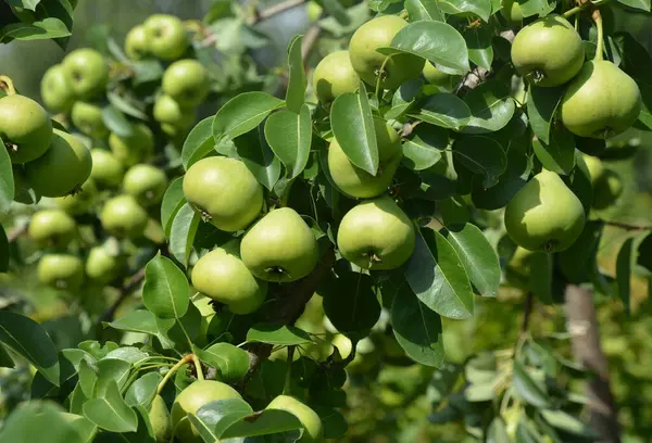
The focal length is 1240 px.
The z-distance from the camera to the pear stem @ [600, 35] is 91.3 centimeters.
Seen from the camera, the leaf @ [355, 129] lies at a depth of 83.4 centimeters.
Straight-line distance, the pear cluster @ [582, 79] to the pear @ [544, 214]: 10.1 centimeters.
From the leaf @ [355, 129] to point [362, 230] it is 6.8 centimeters.
The pear @ [544, 214] lies at roughly 89.2 centimeters from the camera.
The pear stem @ [600, 35] and point [524, 210] are 14.1 centimeters apart.
